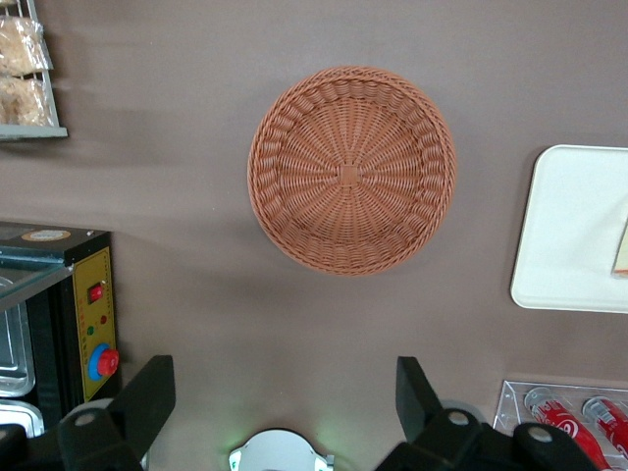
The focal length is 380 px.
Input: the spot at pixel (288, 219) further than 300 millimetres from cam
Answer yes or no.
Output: Yes.
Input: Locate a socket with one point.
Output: Not in the image.
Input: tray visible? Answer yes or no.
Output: Yes.
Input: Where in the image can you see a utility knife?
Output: Not in view.
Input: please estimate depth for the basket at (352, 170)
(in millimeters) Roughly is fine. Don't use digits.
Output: Five hundred seventy-nine millimetres.
